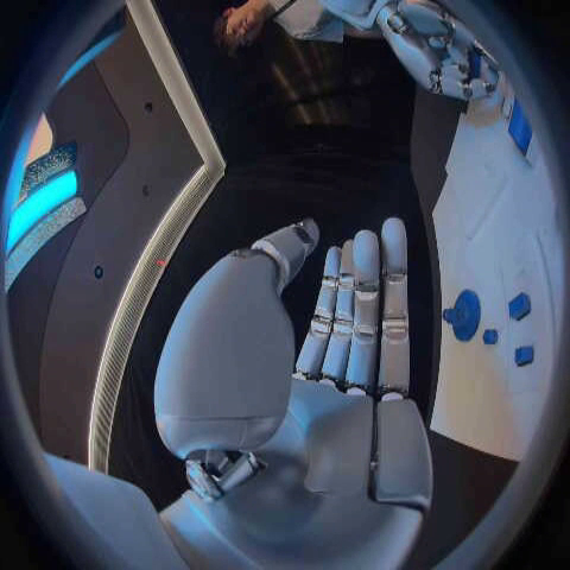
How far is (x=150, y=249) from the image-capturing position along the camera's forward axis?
1032 mm

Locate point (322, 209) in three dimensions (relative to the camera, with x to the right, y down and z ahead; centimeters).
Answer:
(19.4, -32.9, 84.6)

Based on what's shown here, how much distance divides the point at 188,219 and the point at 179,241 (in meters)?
0.175

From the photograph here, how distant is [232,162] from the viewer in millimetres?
1339

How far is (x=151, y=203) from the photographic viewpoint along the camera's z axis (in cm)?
97.5

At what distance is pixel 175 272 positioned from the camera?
3.541ft

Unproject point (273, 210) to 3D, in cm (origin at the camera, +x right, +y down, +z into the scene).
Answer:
(-8.3, -36.3, 96.1)

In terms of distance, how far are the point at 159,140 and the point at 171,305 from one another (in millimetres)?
1070

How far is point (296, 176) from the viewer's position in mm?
1005

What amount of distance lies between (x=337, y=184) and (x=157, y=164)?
137.6 cm

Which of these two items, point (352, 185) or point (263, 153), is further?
point (263, 153)

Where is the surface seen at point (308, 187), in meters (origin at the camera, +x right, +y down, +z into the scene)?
(0.130, -0.484, 0.936)

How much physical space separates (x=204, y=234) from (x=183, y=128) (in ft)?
2.691

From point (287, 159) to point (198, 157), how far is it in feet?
2.726

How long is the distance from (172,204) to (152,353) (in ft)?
3.210

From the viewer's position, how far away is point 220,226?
108.1 centimetres

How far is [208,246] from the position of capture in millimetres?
1049

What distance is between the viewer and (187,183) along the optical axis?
1.174 metres

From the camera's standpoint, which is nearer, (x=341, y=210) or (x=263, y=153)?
(x=341, y=210)

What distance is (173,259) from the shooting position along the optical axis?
1.142 metres
